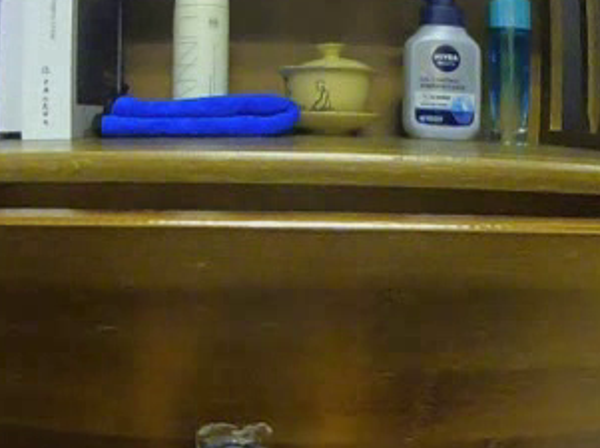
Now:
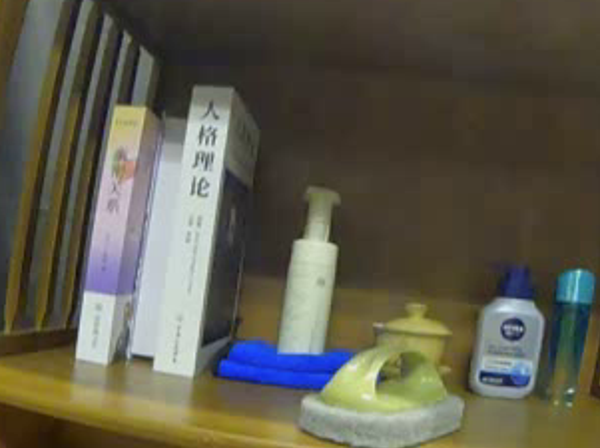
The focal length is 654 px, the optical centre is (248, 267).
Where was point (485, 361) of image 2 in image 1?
[418, 97]
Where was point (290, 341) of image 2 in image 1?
[185, 90]
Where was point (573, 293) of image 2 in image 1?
[509, 19]
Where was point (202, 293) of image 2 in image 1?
[70, 43]
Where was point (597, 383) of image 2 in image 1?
[548, 128]
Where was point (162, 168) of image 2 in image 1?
out of view
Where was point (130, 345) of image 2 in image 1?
out of view
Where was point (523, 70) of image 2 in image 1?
out of view
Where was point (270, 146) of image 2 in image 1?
out of view
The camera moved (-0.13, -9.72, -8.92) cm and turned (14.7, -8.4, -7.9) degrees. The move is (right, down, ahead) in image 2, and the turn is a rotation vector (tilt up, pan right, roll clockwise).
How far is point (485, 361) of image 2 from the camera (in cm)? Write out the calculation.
Match in image 1: (418, 97)
Lens distortion: too large to triangulate
Depth ~ 58.5 cm
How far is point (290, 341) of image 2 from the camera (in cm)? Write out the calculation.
Match in image 1: (185, 90)
Lens distortion: too large to triangulate
Depth ~ 60.3 cm
